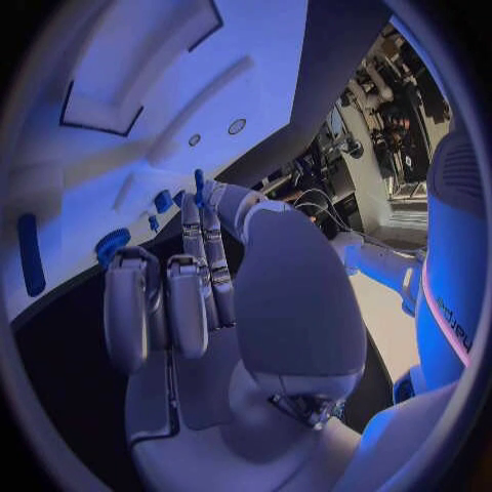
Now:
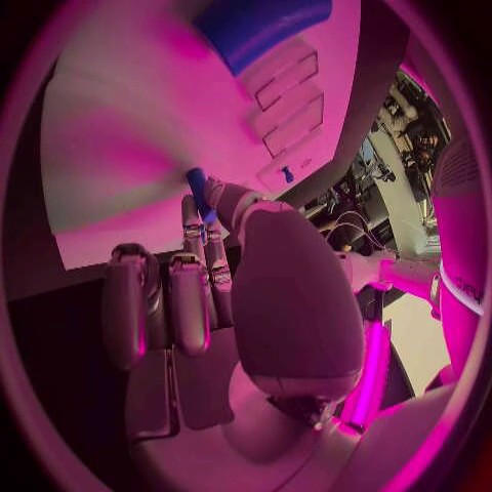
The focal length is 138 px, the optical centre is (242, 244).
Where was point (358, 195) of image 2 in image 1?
[323, 169]
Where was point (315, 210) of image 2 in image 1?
[279, 181]
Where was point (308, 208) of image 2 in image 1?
[272, 179]
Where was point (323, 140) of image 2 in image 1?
[265, 91]
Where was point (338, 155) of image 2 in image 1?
[298, 119]
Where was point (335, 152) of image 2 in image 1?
[292, 114]
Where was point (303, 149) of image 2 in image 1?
[224, 104]
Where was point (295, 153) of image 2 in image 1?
[207, 113]
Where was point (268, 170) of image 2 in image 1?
[162, 151]
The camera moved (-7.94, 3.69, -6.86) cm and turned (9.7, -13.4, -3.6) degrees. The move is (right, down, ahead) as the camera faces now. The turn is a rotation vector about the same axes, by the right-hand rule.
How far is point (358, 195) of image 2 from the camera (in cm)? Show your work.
Match in image 1: (323, 169)
Lens distortion: too large to triangulate
Estimated depth ~ 54.1 cm
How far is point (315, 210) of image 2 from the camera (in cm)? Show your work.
Match in image 1: (279, 181)
Lens distortion: too large to triangulate
Estimated depth ~ 150.8 cm
